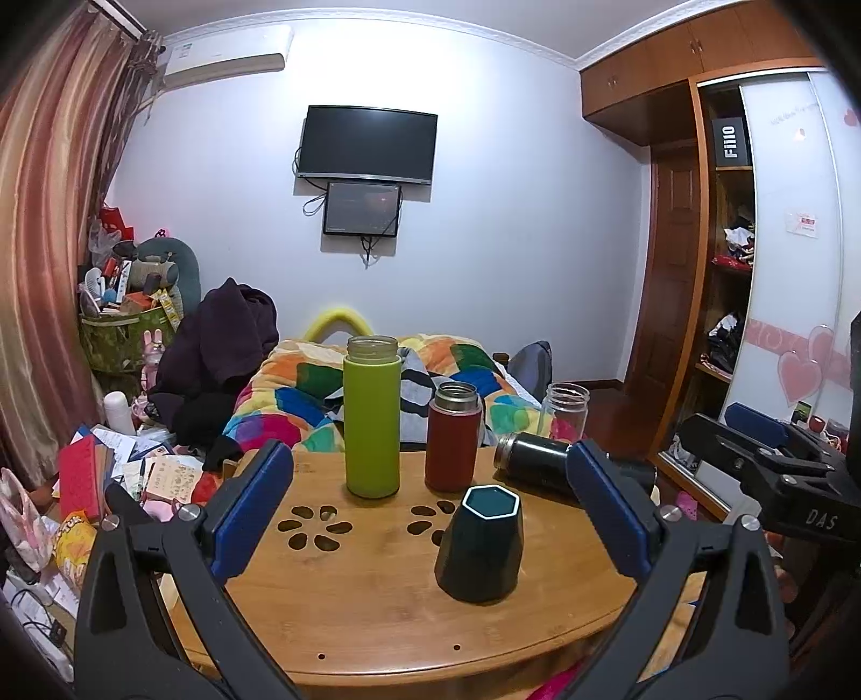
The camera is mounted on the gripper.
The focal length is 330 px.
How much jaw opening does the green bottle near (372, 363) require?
0.060 m

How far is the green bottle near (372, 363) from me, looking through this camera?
0.324 m

